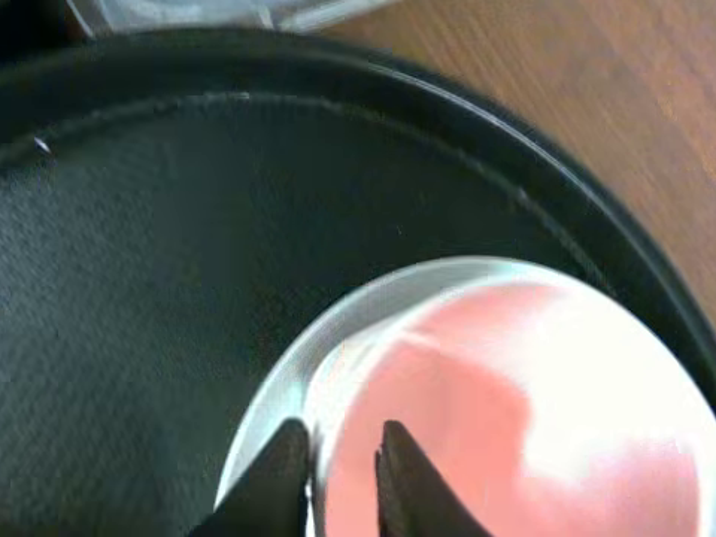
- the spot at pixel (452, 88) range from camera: 21.2 cm
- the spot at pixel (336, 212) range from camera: 20.5 cm
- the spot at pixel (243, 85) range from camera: 20.3 cm
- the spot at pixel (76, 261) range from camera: 17.4 cm
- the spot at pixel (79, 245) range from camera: 17.6 cm
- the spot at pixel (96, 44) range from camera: 17.9 cm
